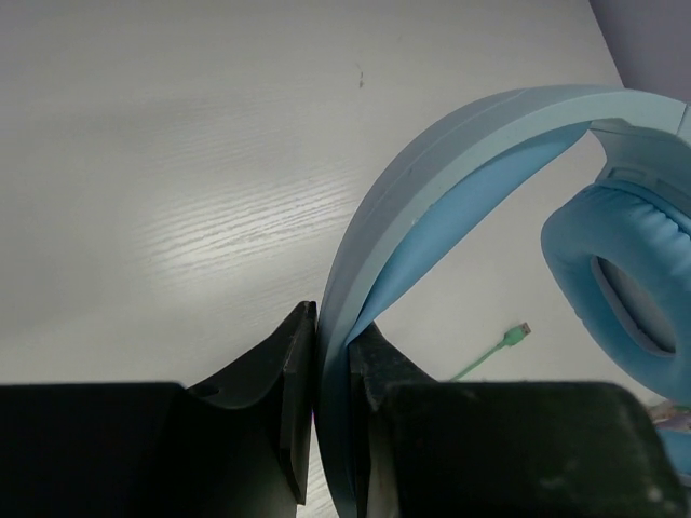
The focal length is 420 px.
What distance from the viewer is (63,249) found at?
291mm

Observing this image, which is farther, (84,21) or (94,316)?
(84,21)

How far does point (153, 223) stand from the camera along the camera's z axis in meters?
0.319

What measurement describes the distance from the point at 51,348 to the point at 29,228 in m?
0.083

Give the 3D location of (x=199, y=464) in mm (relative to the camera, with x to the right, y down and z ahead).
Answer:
(-16, 21, 45)

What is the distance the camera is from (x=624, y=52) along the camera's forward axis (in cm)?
62.3

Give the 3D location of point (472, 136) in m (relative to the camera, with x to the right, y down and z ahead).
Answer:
(0.032, -0.033, 0.107)

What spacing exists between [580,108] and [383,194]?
0.055 metres

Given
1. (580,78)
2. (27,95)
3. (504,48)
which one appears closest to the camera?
(27,95)

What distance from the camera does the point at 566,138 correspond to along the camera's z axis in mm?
119

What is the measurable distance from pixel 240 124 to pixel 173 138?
2.26 inches

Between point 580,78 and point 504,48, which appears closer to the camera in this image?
point 504,48

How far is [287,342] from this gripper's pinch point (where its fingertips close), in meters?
0.046

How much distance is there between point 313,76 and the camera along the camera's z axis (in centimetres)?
40.4

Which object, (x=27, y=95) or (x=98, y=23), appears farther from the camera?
(x=98, y=23)

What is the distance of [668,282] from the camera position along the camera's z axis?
143mm

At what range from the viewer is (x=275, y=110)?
379mm

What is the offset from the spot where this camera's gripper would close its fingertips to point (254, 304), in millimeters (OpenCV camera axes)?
(-69, 16, 188)

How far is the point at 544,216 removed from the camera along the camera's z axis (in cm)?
49.5

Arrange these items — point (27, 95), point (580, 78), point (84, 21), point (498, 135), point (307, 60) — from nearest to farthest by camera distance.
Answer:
point (498, 135) → point (27, 95) → point (84, 21) → point (307, 60) → point (580, 78)

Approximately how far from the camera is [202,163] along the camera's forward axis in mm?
343

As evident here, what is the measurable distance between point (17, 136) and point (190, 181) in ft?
0.382

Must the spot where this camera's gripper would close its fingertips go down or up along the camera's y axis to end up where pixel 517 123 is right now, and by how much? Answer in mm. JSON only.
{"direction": "up", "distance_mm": 52}

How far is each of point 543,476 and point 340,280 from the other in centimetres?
8.8

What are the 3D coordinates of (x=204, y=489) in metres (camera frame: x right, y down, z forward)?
(-0.016, 0.025, 0.046)

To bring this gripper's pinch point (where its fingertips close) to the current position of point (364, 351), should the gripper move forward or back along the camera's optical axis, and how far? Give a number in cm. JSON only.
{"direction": "back", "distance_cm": 5.2}

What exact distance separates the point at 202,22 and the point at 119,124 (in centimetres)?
12.5
